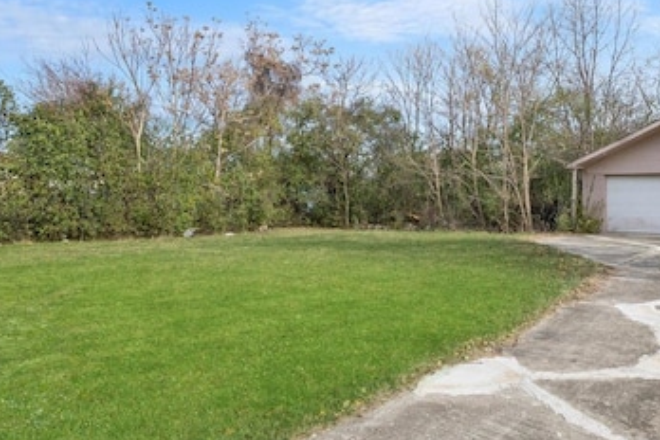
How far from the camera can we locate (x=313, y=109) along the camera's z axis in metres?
20.3

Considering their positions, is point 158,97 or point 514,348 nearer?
point 514,348

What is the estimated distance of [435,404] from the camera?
129 inches

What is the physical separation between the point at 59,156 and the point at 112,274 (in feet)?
22.6

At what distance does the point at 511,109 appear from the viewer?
16551 millimetres

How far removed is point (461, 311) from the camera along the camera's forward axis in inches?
207

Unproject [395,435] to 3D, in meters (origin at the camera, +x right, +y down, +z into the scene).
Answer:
(0.38, 1.20, 2.92)

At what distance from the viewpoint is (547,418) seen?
295 cm

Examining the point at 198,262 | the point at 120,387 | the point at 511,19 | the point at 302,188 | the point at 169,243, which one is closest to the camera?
the point at 120,387

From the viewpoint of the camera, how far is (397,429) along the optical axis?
9.80 feet

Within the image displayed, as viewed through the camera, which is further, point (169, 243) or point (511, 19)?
point (511, 19)

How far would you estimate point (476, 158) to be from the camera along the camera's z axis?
1745cm

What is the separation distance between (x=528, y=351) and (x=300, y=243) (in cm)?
949

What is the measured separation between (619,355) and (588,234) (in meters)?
12.0

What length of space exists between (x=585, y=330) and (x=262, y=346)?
116 inches

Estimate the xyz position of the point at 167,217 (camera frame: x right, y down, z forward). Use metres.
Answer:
(-4.34, -0.09, 15.77)

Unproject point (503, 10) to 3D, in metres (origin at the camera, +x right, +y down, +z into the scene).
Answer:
(5.75, -6.91, 16.41)

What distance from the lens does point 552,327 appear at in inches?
191

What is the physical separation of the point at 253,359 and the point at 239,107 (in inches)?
666

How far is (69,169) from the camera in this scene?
569 inches

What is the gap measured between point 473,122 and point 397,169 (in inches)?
132

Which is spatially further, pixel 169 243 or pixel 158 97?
pixel 158 97

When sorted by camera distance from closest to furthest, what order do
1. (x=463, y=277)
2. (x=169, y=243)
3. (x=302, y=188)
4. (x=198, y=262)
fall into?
(x=463, y=277)
(x=198, y=262)
(x=169, y=243)
(x=302, y=188)
